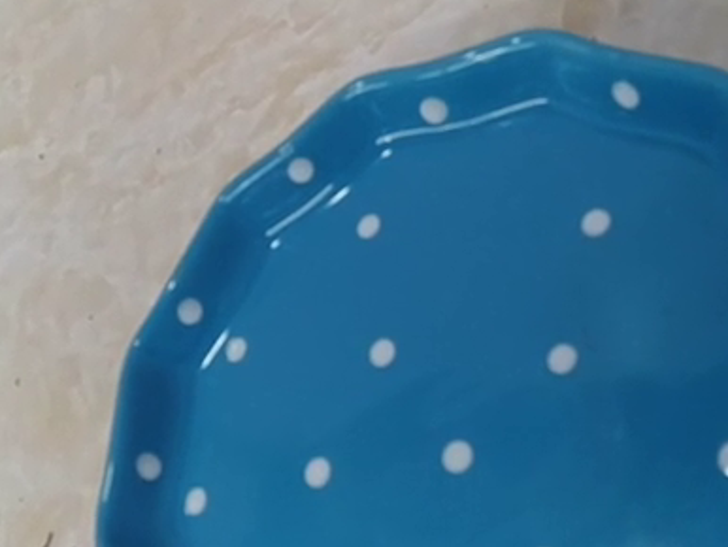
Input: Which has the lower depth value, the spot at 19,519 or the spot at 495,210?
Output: The spot at 495,210.
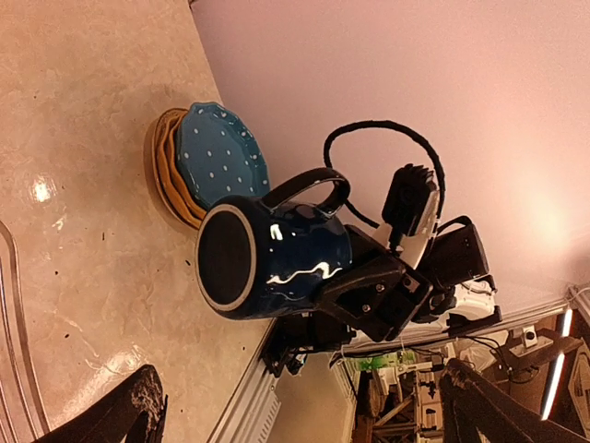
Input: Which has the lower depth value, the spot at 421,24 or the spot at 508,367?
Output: The spot at 421,24.
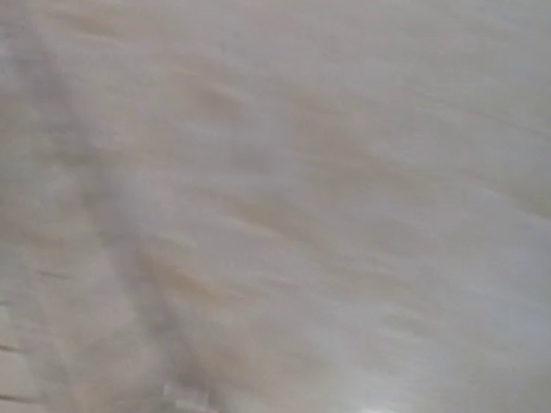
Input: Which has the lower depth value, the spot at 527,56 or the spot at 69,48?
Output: The spot at 527,56.
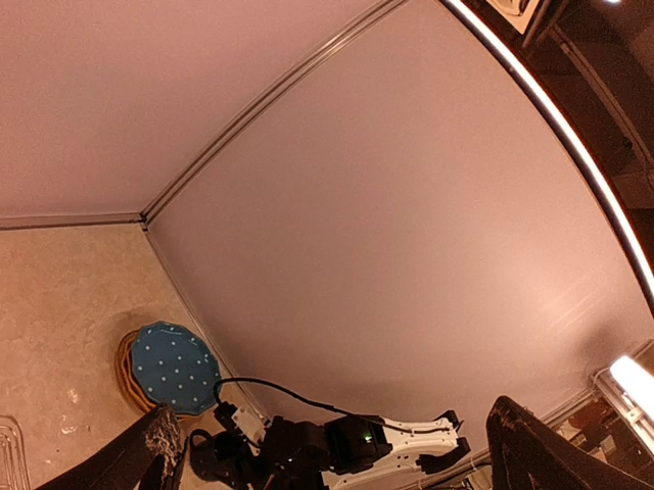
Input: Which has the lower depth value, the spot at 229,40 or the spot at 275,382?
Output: The spot at 229,40.
